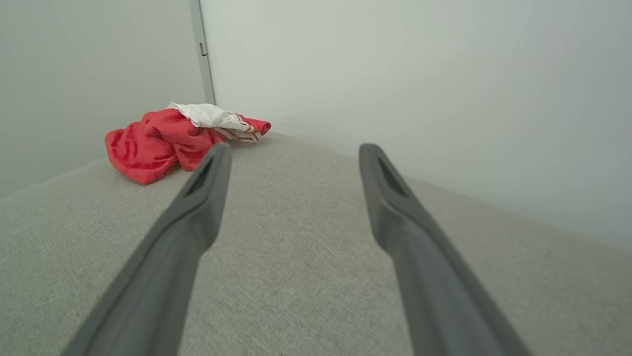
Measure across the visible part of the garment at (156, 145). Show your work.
Real size ≈ 14.9 cm
Opposite edges: (109, 160), (213, 128)
Apparent size = sqrt((213 - 109)^2 + (160 - 128)^2) = 109 px
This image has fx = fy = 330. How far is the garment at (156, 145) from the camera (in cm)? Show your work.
Distance from the camera = focal length * real size / apparent size = 330 * 14.9 / 109 = 45.1 cm
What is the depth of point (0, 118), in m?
0.633
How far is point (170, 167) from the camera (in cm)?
44.9
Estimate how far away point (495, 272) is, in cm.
27.6
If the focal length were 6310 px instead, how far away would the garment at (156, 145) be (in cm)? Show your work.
Distance from the camera = focal length * real size / apparent size = 6310 * 14.9 / 109 = 862.6 cm
